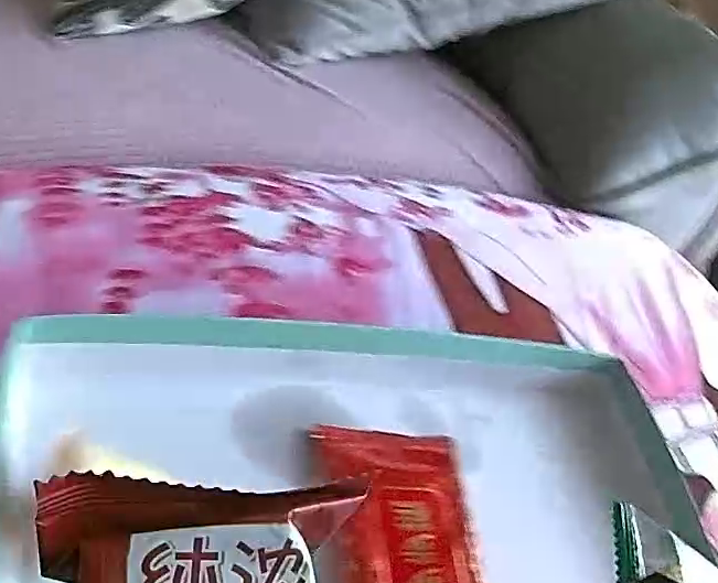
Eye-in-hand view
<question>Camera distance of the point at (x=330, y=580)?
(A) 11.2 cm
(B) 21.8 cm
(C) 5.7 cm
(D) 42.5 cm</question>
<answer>B</answer>
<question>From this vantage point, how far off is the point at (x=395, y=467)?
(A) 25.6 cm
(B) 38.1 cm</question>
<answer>A</answer>
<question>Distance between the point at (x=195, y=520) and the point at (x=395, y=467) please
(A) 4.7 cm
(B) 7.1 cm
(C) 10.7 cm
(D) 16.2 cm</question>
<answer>D</answer>
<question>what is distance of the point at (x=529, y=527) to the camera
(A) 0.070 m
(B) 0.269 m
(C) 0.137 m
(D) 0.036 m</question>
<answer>B</answer>
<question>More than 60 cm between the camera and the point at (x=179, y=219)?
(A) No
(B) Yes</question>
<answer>A</answer>
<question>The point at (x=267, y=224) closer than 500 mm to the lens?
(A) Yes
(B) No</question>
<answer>A</answer>
